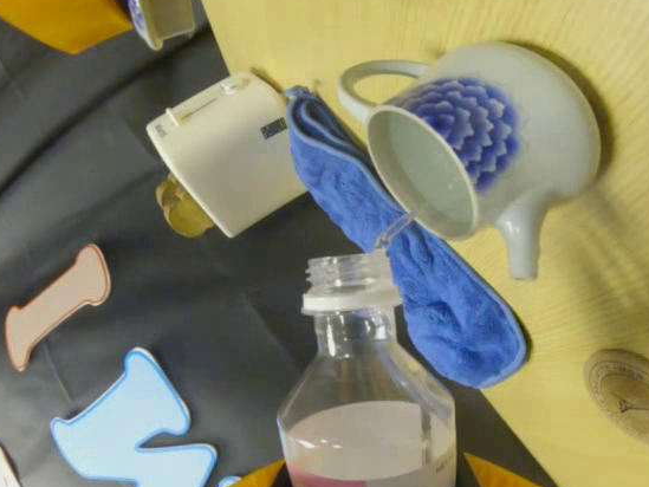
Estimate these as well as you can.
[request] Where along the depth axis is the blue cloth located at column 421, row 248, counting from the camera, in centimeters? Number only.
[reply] 33.3
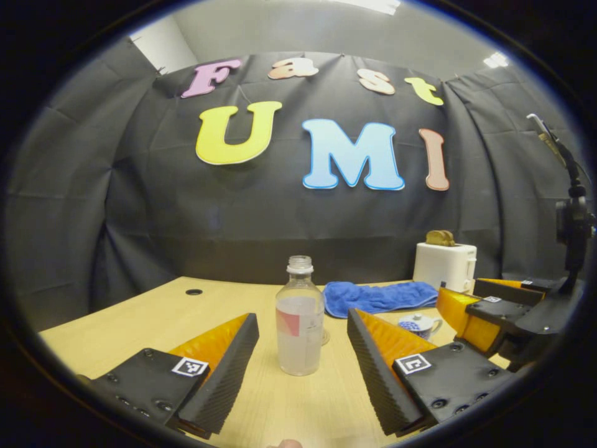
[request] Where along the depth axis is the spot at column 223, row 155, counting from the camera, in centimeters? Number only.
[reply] 67.7
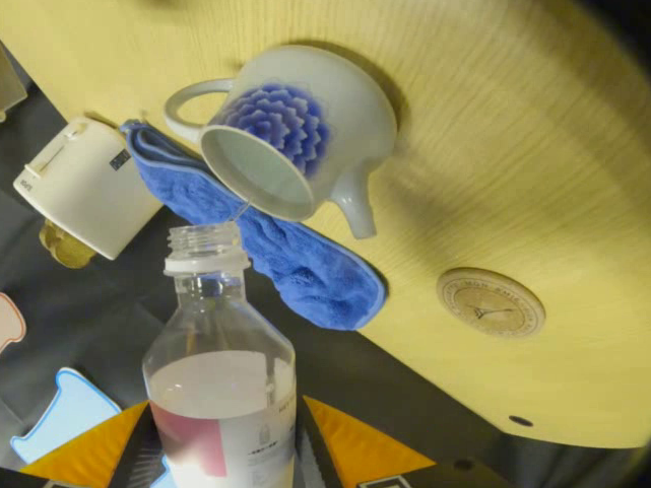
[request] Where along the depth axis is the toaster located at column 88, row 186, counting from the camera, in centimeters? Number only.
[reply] 33.1
